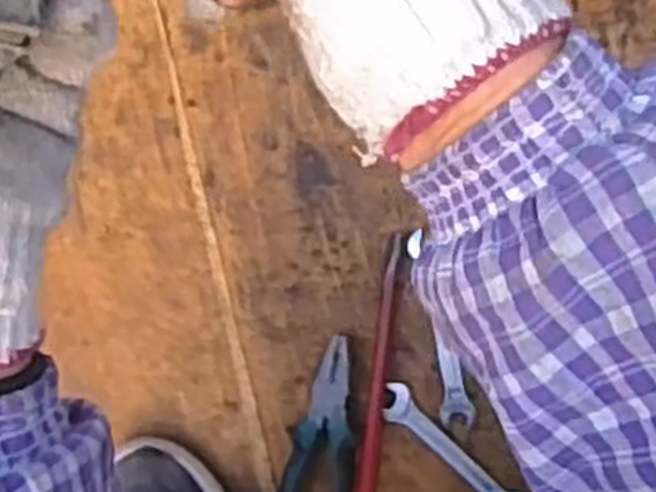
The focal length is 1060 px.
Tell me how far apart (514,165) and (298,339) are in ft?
1.901

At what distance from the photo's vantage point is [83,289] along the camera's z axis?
0.872 meters

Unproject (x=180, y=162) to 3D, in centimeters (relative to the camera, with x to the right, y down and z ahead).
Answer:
(-12.0, -6.8, 86.0)

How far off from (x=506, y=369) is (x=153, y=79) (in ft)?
2.074

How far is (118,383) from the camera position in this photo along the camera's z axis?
0.868 metres

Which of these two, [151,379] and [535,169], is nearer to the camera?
[535,169]

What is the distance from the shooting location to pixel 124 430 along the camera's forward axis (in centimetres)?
85.5

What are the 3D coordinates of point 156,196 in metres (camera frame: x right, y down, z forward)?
(-0.141, -0.040, 0.867)

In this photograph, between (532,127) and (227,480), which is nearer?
(532,127)

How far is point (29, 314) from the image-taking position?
0.303 m

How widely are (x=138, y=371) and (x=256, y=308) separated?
11.2 centimetres

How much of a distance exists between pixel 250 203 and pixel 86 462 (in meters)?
0.548

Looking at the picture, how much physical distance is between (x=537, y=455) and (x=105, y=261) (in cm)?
63.1

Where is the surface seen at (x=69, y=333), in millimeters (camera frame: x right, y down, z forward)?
(-212, 72, 869)

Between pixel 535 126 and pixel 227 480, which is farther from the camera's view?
pixel 227 480

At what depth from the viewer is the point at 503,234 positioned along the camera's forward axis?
26.7cm

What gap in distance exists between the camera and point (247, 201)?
0.846 metres

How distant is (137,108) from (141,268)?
131mm

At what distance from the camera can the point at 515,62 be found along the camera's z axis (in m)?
0.260

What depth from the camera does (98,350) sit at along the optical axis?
2.863ft

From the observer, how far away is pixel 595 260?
10.01 inches
